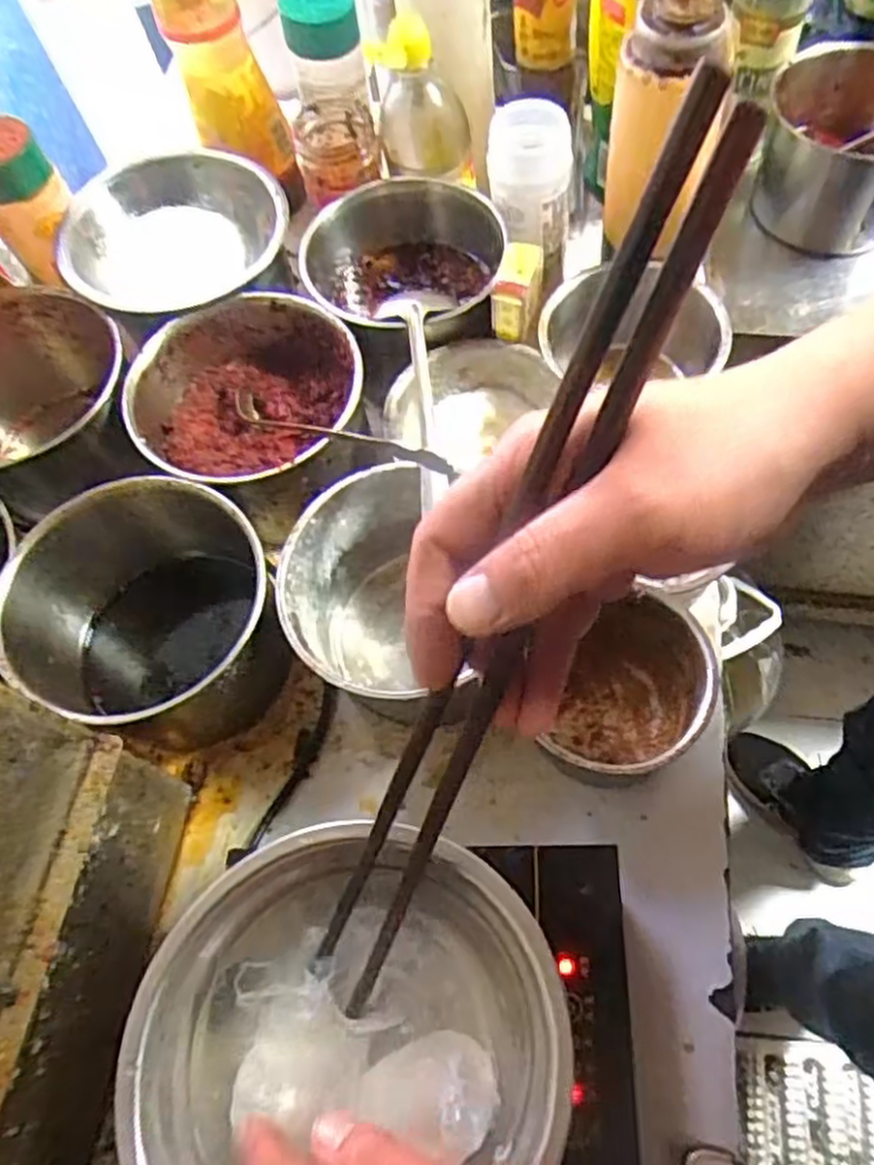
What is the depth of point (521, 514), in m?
0.266
